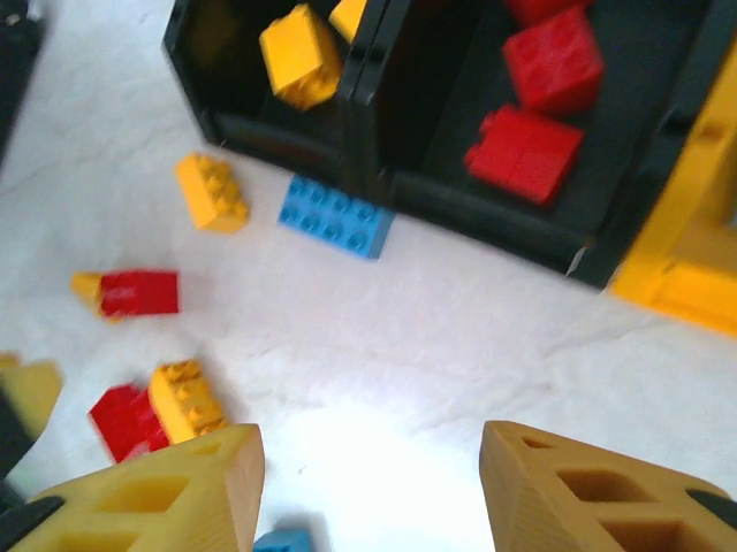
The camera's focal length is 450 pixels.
pixel 190,286 distance to camera (meters): 0.33
pixel 58,308 z-depth (meters): 0.39
distance from pixel 58,308 to pixel 483,299 (meters): 0.36
greater camera distance (pixel 394,232, pixel 705,240): pixel 394,232
pixel 571,277 distance to camera (meters): 0.20
estimated depth of pixel 81,355 (meters): 0.37
pixel 483,299 depth (from camera) (meters): 0.24
